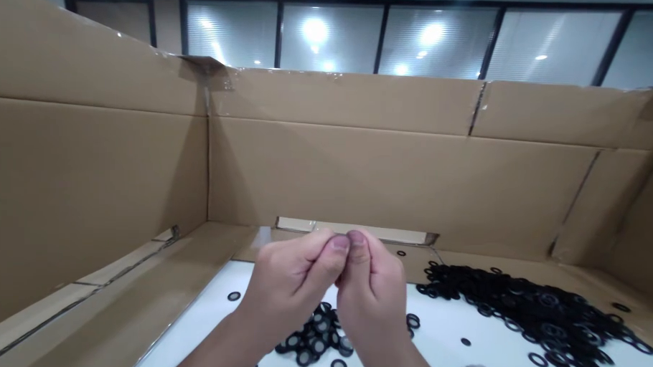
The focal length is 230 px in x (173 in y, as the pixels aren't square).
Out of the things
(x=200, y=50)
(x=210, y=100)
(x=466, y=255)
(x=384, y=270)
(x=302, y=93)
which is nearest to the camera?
(x=384, y=270)

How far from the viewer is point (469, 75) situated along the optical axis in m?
2.30

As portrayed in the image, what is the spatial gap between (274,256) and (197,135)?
2.022ft

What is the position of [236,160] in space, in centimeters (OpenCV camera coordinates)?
(-27.3, -9.3, 67.9)

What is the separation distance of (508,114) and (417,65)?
317.2cm

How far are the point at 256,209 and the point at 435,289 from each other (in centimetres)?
55.7

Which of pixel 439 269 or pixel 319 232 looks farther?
pixel 439 269

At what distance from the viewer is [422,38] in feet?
8.71

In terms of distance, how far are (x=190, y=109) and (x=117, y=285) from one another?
1.777ft

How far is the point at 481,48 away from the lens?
2.06 metres

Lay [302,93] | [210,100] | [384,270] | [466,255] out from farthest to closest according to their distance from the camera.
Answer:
[466,255], [210,100], [302,93], [384,270]

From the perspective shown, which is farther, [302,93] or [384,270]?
[302,93]

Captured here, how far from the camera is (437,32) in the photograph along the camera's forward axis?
7.762ft

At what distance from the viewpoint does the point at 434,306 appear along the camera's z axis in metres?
0.50

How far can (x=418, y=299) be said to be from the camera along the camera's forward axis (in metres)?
0.52

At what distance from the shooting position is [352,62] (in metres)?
2.48

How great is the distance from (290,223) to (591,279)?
88.0 centimetres

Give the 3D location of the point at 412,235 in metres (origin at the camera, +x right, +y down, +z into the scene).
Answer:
(0.294, 0.236, 0.802)

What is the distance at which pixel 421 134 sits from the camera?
59.0cm

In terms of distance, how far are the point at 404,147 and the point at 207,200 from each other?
655mm

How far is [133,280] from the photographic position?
49.9 cm

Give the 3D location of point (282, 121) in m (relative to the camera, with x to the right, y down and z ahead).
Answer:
(-0.120, -0.229, 0.605)

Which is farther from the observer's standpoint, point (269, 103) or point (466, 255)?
point (466, 255)
